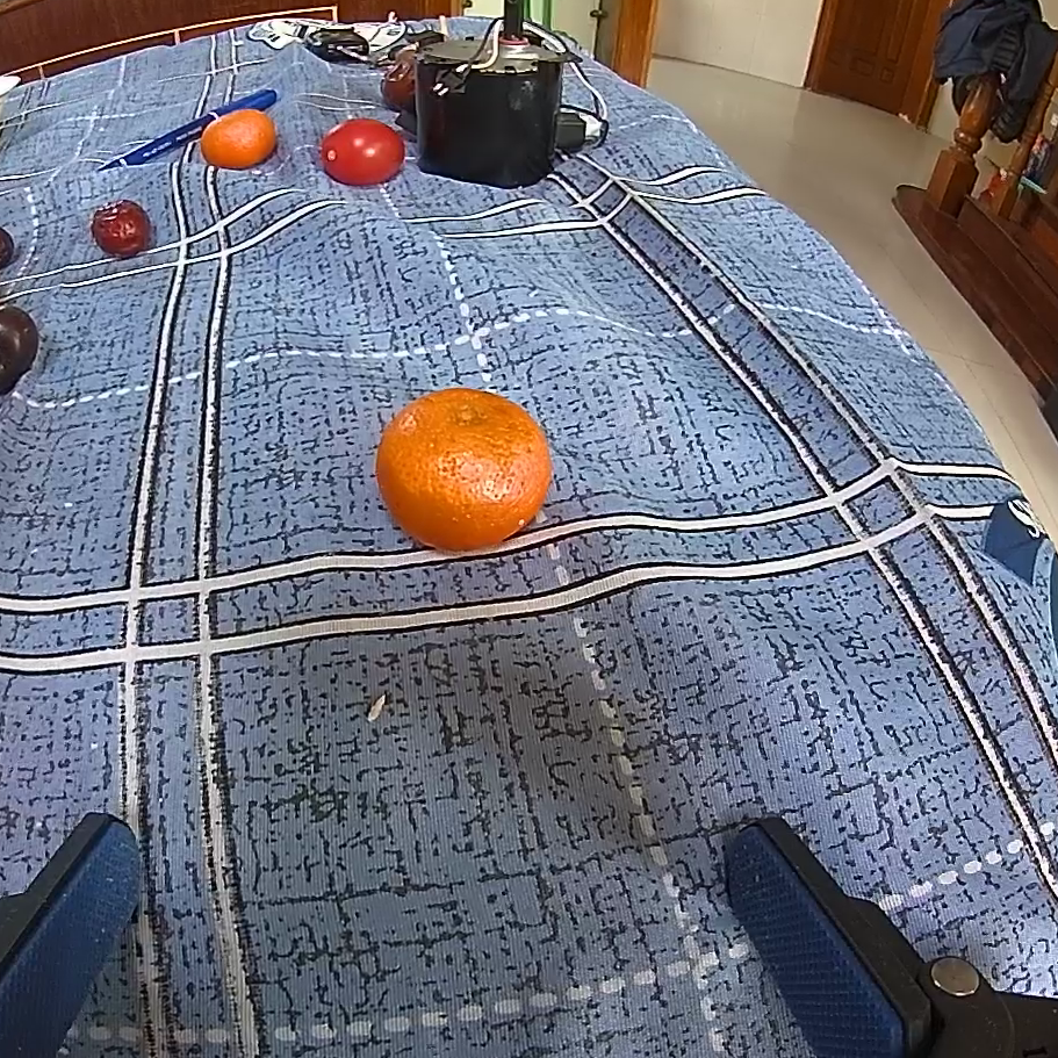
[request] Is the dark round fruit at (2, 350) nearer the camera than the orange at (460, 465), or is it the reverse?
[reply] the orange
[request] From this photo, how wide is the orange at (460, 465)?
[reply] 3.3 cm
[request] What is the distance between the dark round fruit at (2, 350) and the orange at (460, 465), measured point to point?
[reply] 14.4 cm
